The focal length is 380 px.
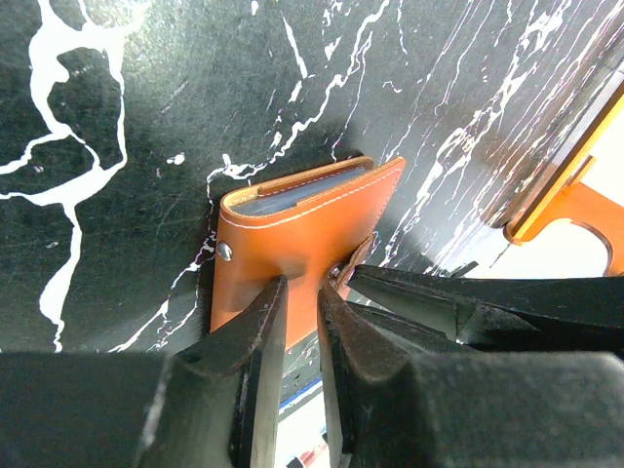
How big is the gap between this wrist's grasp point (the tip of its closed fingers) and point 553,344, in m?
0.103

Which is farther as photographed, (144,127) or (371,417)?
(144,127)

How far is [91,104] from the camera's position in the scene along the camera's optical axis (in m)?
0.074

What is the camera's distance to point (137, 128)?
3.28 inches

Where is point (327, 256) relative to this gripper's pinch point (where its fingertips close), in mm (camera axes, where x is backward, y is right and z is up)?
(-5, 11, 11)

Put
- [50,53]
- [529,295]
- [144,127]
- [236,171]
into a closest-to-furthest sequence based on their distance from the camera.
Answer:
[50,53]
[144,127]
[236,171]
[529,295]

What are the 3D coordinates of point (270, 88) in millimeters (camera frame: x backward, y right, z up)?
(-101, -9, 39)

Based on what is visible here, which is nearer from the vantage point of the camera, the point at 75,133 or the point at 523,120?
the point at 75,133

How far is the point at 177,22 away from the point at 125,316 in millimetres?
89

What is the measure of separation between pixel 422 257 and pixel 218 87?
0.963ft

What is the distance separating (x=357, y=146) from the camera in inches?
5.86

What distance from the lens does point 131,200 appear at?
3.73 inches

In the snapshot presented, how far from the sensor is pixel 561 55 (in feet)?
0.777

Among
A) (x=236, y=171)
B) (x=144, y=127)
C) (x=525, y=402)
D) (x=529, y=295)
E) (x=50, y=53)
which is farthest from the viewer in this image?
(x=529, y=295)

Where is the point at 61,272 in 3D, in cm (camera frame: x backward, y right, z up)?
(-9.5, -6.1, -0.9)

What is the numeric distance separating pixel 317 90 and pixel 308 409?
1.442ft

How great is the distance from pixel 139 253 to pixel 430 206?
0.665ft

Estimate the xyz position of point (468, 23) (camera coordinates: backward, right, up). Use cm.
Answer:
(-14.4, 6.2, 8.1)

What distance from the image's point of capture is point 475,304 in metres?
0.151

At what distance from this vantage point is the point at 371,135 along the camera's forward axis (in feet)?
0.492

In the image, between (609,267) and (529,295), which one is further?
(609,267)

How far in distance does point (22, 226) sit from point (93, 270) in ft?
0.078

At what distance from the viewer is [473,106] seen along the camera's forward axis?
0.652 ft

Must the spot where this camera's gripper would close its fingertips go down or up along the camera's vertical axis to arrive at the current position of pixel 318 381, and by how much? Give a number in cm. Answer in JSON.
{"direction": "down", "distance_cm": 13.1}

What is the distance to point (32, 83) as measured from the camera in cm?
6.5

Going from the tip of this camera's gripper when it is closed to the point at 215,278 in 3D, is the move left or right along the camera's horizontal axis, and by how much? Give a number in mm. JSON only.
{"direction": "left", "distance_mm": 30}

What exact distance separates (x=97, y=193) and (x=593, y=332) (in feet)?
0.531
